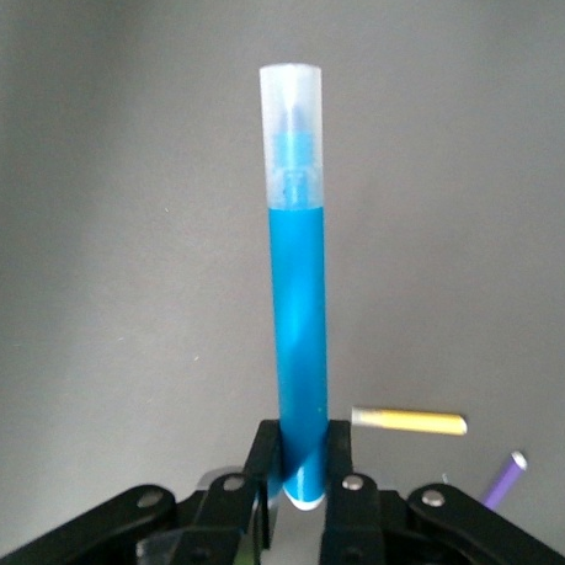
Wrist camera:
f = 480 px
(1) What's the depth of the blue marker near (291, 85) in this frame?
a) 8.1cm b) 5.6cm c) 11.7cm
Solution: c
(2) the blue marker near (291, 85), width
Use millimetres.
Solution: 14mm
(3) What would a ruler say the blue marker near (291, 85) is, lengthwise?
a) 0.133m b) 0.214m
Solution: a
